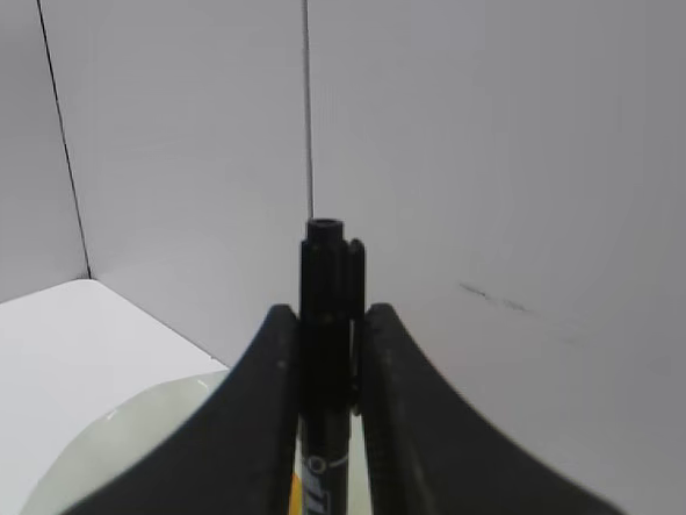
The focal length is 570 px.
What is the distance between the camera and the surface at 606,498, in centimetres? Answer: approx. 29.7 centimetres
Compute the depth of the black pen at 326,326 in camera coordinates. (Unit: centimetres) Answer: approx. 11.2 centimetres
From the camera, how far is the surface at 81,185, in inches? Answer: approx. 25.8 inches
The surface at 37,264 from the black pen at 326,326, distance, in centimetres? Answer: approx. 66.6 centimetres
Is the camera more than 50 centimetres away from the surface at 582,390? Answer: no
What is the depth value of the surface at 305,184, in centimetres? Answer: approx. 38.8 centimetres
